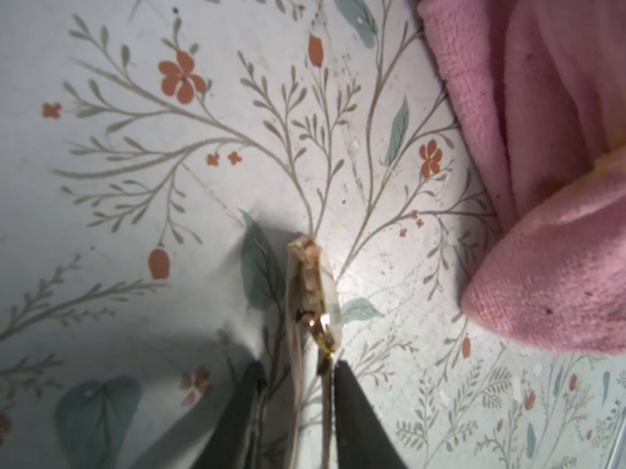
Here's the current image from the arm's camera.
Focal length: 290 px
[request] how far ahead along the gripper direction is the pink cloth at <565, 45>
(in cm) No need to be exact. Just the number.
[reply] 7
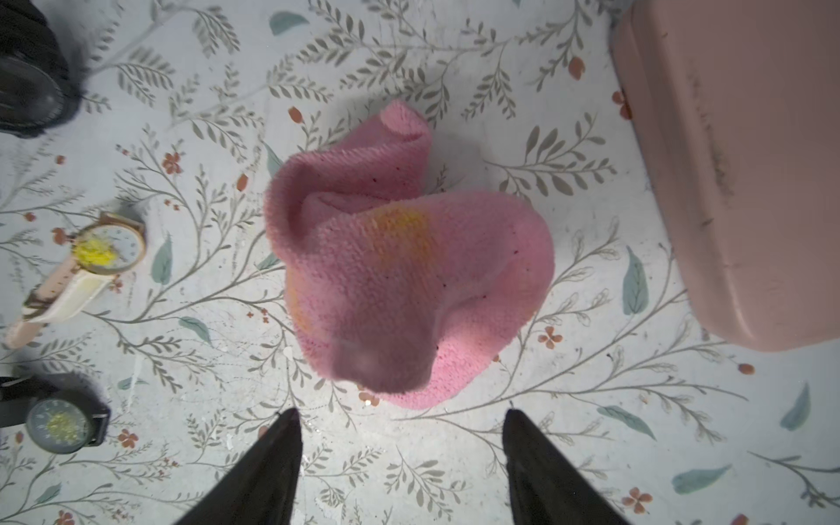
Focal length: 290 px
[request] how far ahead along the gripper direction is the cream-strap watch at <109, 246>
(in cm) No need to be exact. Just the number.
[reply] 10
